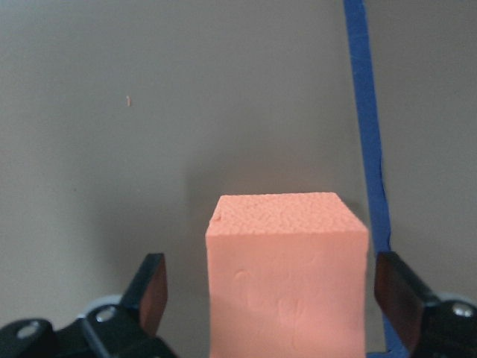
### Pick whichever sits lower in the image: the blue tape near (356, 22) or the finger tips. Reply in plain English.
In the image, the finger tips appear lower than the blue tape near (356, 22).

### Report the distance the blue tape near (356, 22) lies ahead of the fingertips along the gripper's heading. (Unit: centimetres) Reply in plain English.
Close to 3.2 centimeters.

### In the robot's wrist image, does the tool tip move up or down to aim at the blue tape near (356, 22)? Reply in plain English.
It has to go up to point at the blue tape near (356, 22).

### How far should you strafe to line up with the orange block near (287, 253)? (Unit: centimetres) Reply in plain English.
I'd say 0.5 centimeters to the right.

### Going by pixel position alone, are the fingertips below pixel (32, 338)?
No.

